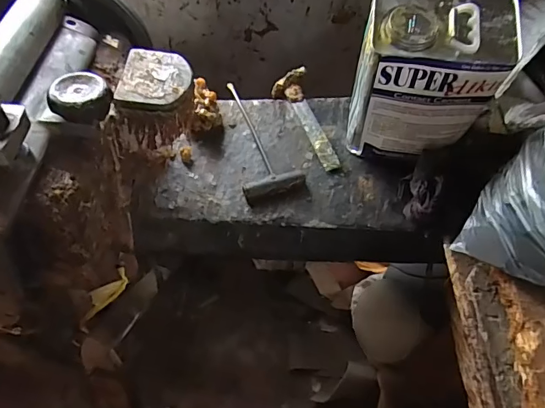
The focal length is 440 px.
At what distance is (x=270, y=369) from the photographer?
1280 millimetres

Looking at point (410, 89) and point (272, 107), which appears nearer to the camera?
point (410, 89)

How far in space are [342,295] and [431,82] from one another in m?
0.84

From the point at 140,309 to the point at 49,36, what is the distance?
55.2 centimetres

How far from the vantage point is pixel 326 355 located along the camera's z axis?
51.73 inches

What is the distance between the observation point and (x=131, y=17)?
1.943 feet

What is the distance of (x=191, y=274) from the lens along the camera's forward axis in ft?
4.51

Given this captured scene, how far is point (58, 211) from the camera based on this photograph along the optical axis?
0.41 m

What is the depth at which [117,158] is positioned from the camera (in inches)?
21.25

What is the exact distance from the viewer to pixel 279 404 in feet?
4.01

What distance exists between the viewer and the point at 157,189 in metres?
0.65

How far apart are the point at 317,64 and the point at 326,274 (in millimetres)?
571

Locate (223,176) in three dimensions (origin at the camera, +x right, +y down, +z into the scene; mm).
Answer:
(-75, -41, 667)

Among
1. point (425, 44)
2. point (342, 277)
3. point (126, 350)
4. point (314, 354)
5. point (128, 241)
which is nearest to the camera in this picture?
point (425, 44)

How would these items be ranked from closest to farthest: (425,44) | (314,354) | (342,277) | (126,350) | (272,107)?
1. (425,44)
2. (272,107)
3. (126,350)
4. (342,277)
5. (314,354)

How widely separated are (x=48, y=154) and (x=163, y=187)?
0.775 ft

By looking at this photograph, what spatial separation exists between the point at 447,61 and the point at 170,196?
0.40 m

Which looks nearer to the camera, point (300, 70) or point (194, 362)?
point (300, 70)

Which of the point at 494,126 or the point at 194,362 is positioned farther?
the point at 194,362

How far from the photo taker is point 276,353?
1.30 m

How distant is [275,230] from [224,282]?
31.06 inches

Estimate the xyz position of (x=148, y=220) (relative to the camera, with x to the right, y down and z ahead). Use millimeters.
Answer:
(-177, 24, 628)

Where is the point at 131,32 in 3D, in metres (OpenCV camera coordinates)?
(-0.190, -0.232, 0.593)
